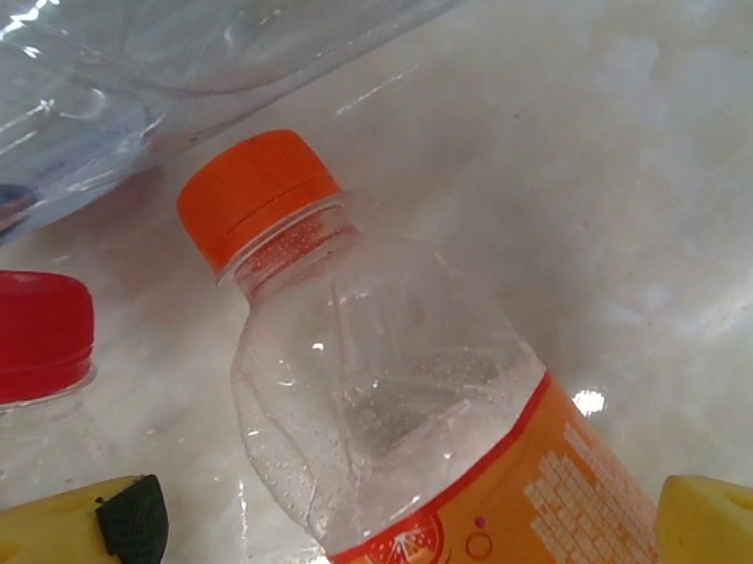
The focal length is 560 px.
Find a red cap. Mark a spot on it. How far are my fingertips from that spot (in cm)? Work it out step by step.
Where the fingertips would meet: pixel (411, 504), depth ≈ 9.3 cm
Red cap: pixel (17, 337), depth ≈ 9.8 cm
Forward = object depth − fingertip depth = 9.8 − 9.3 = 0.5 cm
Right of the fingertips ≈ -7.0 cm
Down from the fingertips ≈ -2.7 cm
Straight-line distance = √(forward² + right² + down²) = √(0.5² + (-7.0)² + (-2.7)²) = 7.5 cm
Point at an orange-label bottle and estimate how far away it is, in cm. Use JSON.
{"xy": [422, 436], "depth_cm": 9.3}
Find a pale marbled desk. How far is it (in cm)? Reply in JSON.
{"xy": [692, 159], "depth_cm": 13.4}
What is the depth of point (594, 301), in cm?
13.8
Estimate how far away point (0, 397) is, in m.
0.097
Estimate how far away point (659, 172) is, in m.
0.134
